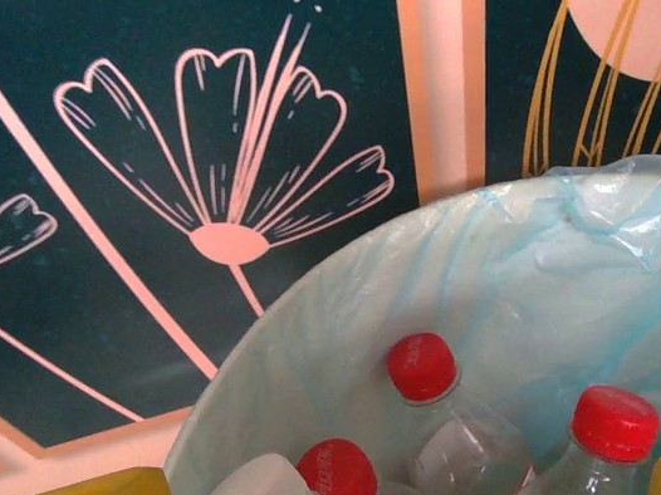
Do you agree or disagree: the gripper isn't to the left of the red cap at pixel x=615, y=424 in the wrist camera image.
Disagree.

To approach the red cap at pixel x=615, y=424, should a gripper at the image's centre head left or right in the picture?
Right.

